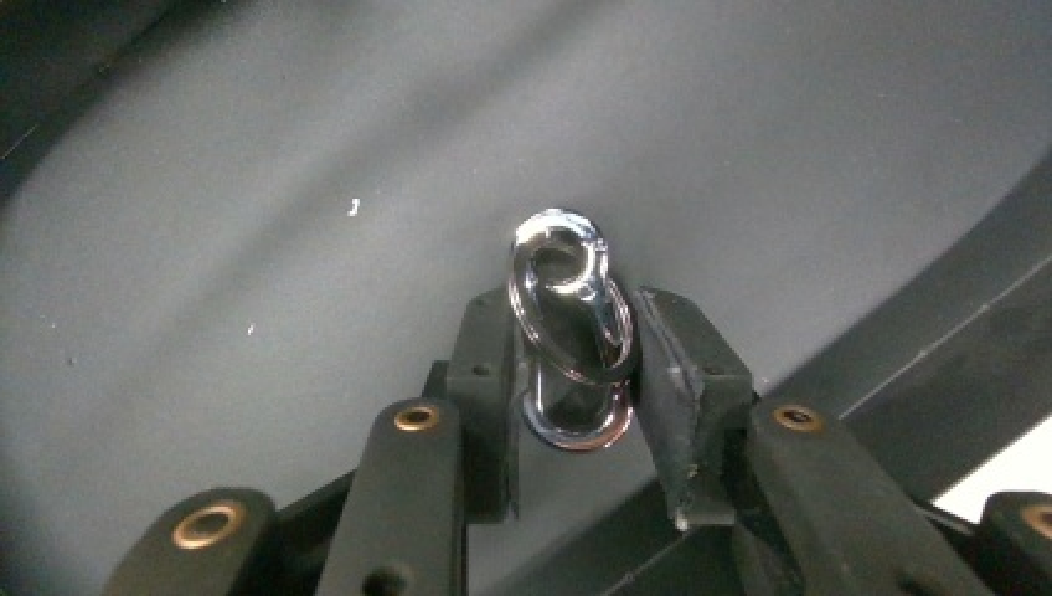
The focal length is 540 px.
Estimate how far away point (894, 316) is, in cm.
11.7
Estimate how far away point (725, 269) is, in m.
0.11
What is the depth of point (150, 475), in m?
0.11
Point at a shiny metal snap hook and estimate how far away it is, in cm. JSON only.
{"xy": [571, 309], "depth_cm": 9.1}
